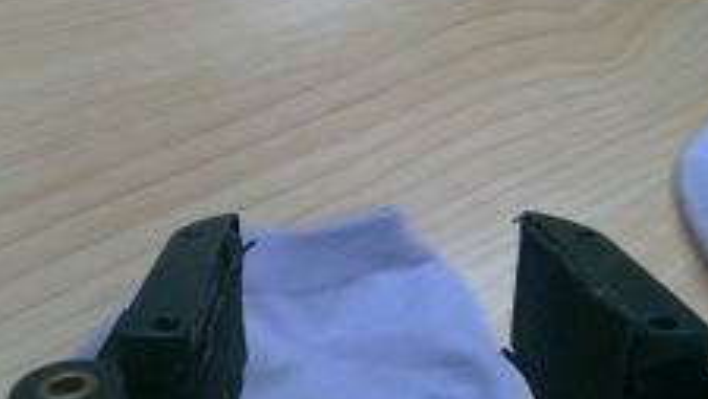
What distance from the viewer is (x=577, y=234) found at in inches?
3.79

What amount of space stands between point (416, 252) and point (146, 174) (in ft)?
0.267

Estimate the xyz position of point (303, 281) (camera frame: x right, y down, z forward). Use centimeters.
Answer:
(-1.4, 2.2, 18.0)

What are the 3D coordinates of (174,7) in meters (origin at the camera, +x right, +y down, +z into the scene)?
(-0.062, -0.066, 0.233)

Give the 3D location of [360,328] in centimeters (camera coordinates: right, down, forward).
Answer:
(0.1, 3.4, 18.0)

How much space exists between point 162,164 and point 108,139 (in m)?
0.018

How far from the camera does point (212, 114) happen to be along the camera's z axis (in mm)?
212

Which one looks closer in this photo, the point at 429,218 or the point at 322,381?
the point at 322,381

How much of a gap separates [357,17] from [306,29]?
0.064 ft

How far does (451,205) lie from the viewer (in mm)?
207

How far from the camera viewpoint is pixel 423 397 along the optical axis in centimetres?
17.0

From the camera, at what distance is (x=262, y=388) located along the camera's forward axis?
0.167 m

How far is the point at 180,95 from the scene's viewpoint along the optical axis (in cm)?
21.4

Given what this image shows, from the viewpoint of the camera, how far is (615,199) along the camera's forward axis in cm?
21.7

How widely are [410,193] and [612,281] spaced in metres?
0.126

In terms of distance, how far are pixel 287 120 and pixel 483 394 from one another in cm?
10.0

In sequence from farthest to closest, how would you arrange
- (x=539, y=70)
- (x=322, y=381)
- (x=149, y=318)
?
(x=539, y=70), (x=322, y=381), (x=149, y=318)

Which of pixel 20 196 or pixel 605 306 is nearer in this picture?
pixel 605 306

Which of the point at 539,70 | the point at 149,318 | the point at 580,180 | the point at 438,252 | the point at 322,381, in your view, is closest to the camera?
the point at 149,318

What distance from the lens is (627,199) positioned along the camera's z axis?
8.59 inches

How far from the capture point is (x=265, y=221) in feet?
0.637

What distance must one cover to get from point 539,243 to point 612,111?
0.158m
